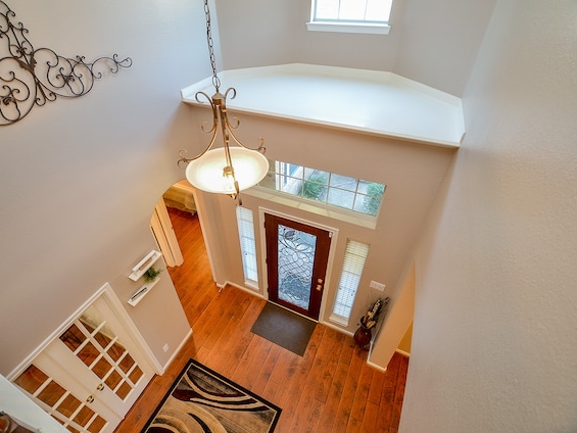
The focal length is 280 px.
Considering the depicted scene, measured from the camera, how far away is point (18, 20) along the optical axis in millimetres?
1693

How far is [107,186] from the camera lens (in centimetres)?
250

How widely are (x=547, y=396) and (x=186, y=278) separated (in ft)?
17.3

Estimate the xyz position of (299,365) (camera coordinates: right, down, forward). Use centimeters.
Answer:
(15, 214, 412)

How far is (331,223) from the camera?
136 inches

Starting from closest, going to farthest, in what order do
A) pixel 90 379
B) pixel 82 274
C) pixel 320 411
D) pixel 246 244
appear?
pixel 82 274 → pixel 90 379 → pixel 320 411 → pixel 246 244

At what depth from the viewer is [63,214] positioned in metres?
2.21

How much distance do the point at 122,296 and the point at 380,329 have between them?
3282mm

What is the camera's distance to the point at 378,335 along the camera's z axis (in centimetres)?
397

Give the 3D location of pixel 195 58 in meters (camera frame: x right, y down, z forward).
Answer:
(-1.03, -1.74, 3.08)

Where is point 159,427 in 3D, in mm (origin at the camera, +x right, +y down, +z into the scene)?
(-1611, 2629, 3462)

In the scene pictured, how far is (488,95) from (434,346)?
1452mm

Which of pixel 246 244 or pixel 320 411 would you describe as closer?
pixel 320 411

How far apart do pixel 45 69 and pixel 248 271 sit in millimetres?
3654

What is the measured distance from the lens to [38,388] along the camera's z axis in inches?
96.1

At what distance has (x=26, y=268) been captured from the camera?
2.04 m

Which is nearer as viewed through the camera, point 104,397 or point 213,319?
point 104,397

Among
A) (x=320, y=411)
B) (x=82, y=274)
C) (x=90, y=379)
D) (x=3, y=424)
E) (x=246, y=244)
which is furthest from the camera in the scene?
(x=246, y=244)

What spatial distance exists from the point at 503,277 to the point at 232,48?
11.6 ft

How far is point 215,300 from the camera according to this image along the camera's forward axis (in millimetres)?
4902

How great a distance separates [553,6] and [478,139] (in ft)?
2.30

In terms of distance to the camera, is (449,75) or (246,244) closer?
(449,75)

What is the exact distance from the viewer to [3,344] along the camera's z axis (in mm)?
2030
